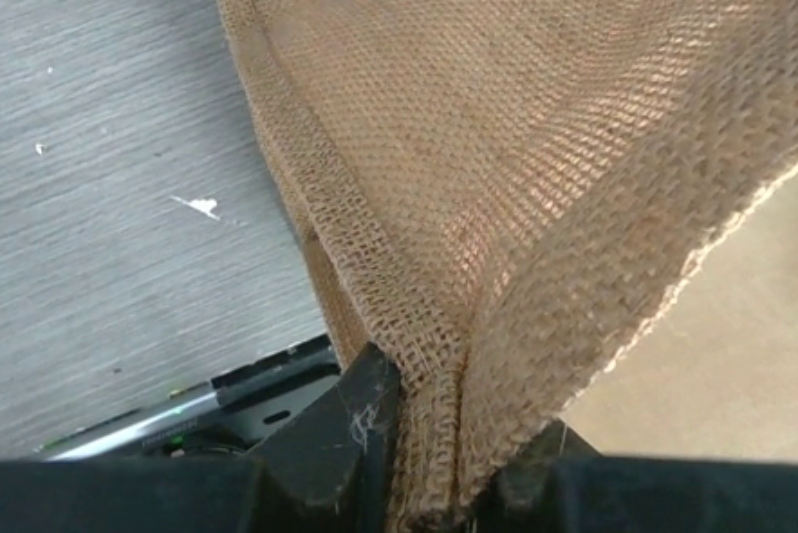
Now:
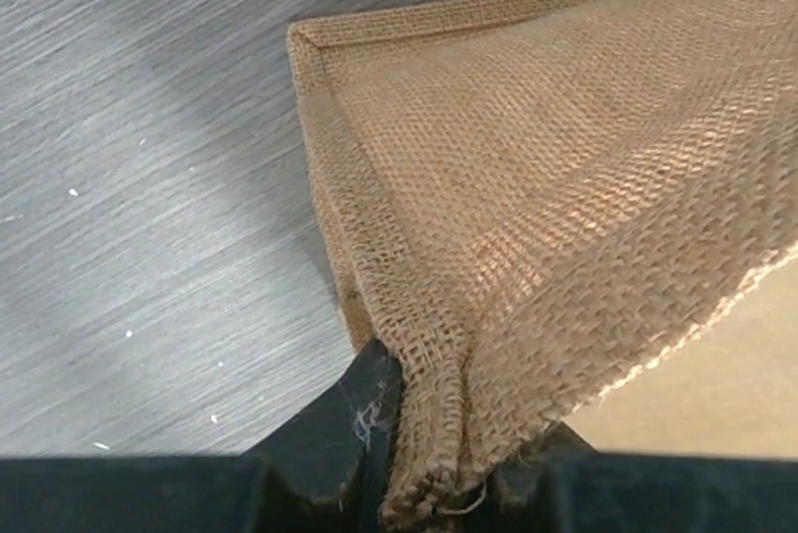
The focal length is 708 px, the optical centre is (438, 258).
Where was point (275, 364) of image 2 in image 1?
[122, 82]
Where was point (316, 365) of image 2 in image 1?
[177, 95]
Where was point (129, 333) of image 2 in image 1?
out of view
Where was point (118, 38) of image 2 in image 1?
out of view
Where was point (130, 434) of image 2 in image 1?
out of view
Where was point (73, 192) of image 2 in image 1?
out of view
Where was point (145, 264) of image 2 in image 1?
out of view
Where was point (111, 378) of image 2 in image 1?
out of view
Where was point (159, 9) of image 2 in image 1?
out of view
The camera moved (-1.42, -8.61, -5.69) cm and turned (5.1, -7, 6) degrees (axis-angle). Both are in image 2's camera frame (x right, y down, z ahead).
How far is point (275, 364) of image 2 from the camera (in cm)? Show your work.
In image 1: (122, 82)
Lens distortion: small
With the camera's turn undone = (122, 82) rotated by (-5.1, 7, -6) degrees = (213, 181)
Shift in y = 181 − 364 = -183 px
Pixels from centre = 181 − 258 = -77 px
Depth = (focal length × move down − pixels from centre × move ahead) / shift = (708 × (-8.61) − (-77) × (-5.69)) / (-183) = (-6095.88 − 438.13) / (-183) = -6534.01 / (-183) = 35.7 cm
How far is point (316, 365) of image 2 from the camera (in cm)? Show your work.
In image 1: (177, 95)
Lens distortion: small
With the camera's turn undone = (177, 95) rotated by (-5.1, 7, -6) degrees = (263, 187)
Shift in y = 187 − 365 = -178 px
Pixels from centre = 187 − 258 = -71 px
Depth = (focal length × move down − pixels from centre × move ahead) / shift = (708 × (-8.61) − (-71) × (-5.69)) / (-178) = (-6095.88 − 403.99) / (-178) = -6499.87 / (-178) = 36.5 cm
